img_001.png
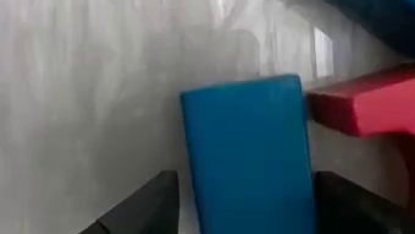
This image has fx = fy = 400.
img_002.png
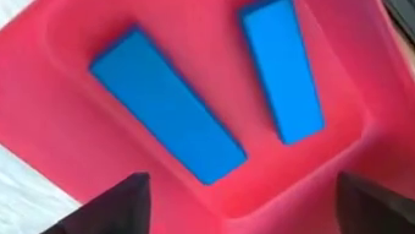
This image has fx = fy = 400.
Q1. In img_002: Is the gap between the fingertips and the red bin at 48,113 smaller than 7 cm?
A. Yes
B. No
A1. B. No

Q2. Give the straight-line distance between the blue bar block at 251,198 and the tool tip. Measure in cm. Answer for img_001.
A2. 1.7 cm.

